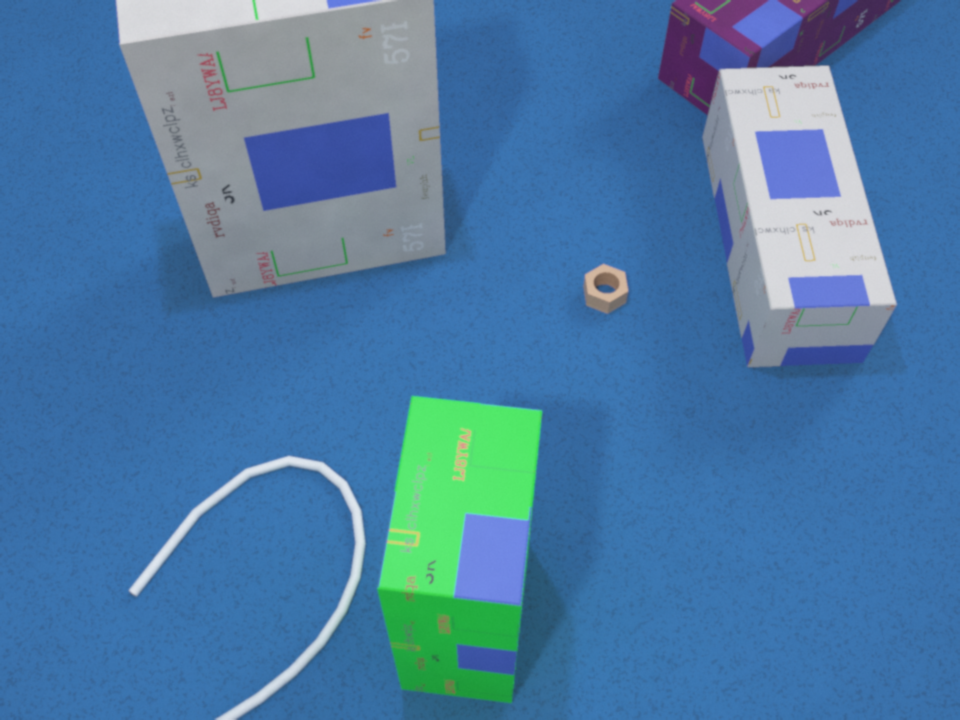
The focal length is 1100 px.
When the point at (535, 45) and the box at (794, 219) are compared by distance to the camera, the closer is the box at (794, 219).
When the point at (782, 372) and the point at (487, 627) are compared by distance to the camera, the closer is the point at (487, 627).
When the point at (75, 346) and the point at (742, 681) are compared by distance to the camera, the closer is the point at (742, 681).
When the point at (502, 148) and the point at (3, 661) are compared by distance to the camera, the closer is the point at (3, 661).
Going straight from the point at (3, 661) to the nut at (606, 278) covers 41.8 centimetres.
